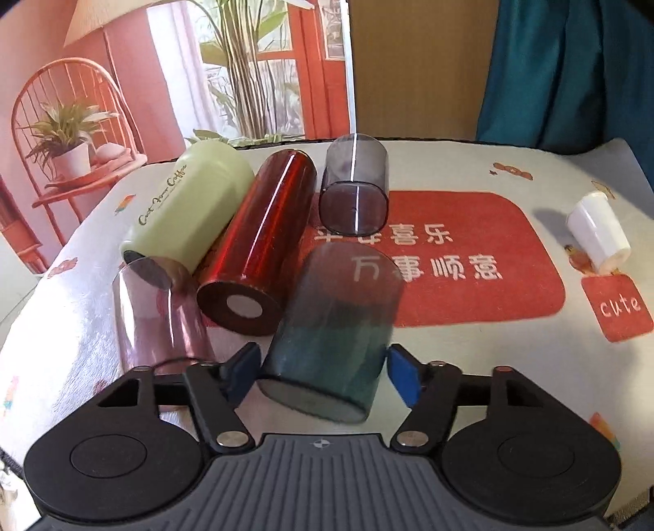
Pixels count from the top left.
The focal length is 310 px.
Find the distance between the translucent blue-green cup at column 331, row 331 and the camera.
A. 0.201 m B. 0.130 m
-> B
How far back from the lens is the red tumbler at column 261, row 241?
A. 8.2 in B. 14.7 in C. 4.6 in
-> A
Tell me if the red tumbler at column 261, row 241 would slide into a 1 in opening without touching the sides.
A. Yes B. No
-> B
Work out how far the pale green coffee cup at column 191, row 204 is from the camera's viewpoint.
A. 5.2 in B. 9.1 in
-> B
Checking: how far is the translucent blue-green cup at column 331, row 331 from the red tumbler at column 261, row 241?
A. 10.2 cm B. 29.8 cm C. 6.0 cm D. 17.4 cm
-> A
